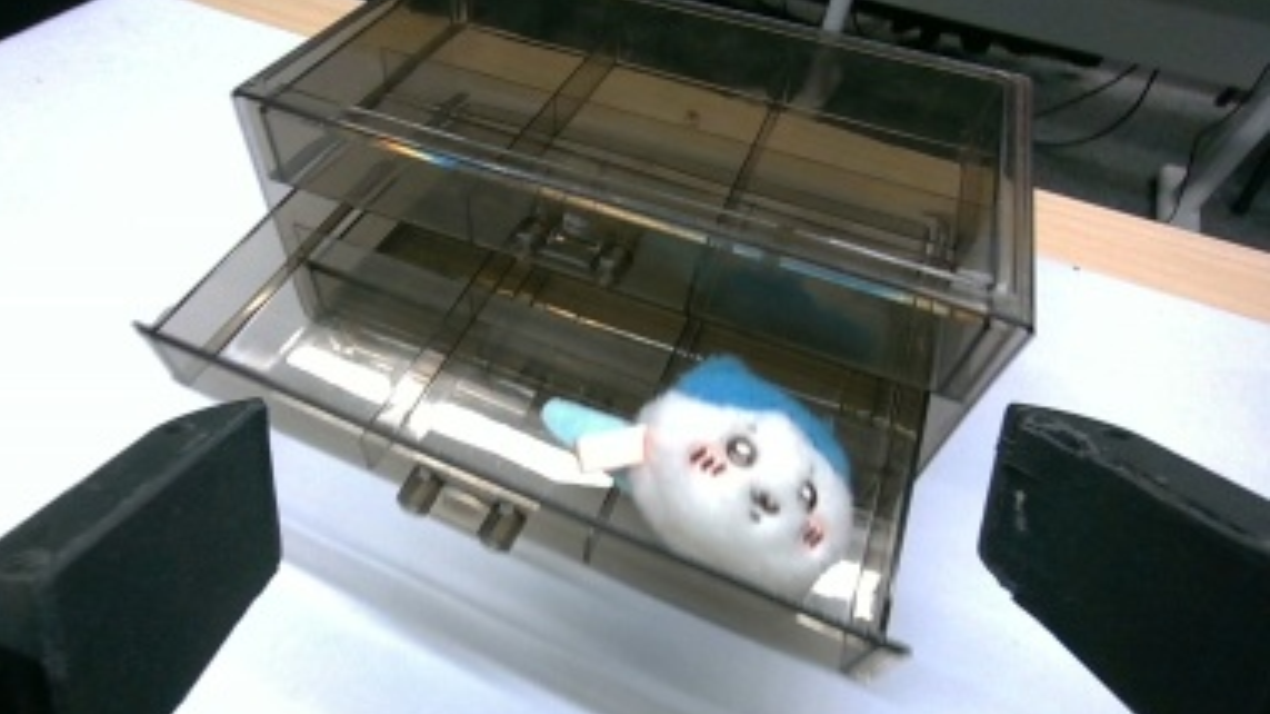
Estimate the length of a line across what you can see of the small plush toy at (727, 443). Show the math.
Real size ≈ 5.0 cm
Edges: (652, 526), (778, 388)
Apparent size = sqrt((778 - 652)^2 + (526 - 388)^2) = 187 px
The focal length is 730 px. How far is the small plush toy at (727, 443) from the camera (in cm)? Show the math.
Depth = focal length * real size / apparent size = 730 * 5.0 / 187 = 19.5 cm
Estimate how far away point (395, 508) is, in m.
0.249
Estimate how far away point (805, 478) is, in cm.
18.3
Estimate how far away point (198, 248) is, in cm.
32.8
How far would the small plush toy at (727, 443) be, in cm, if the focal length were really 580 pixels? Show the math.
Depth = focal length * real size / apparent size = 580 * 5.0 / 187 = 15.5 cm
